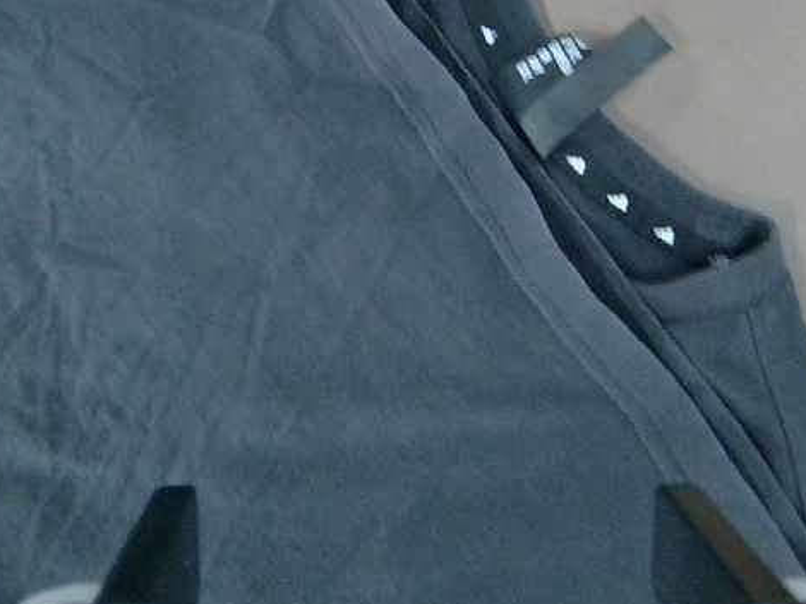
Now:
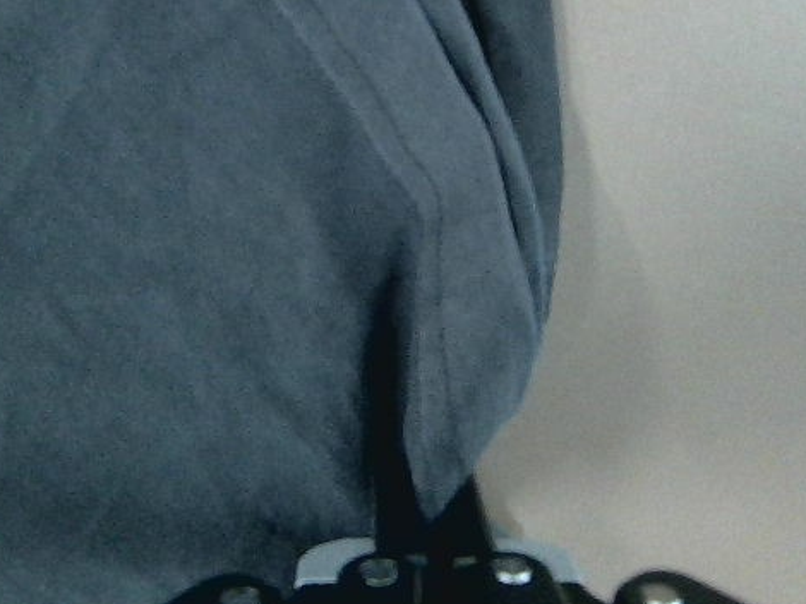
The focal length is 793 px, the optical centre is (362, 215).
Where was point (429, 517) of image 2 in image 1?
out of view
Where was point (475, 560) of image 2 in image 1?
on the gripper
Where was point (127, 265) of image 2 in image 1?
out of view
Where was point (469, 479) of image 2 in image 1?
out of view
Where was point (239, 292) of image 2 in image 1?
out of view
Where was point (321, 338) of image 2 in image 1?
out of view
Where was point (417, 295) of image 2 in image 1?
out of view
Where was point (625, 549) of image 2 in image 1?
out of view
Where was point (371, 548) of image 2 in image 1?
out of view
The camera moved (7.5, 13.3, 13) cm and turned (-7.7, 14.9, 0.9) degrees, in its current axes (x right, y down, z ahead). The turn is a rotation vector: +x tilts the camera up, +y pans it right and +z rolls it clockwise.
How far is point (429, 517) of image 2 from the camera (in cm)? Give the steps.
In image 1: out of view, so can't triangulate
Depth ≈ 12.7 cm
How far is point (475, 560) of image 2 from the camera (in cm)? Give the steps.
In image 1: it moves with the camera, so can't triangulate
Depth ≈ 10.9 cm
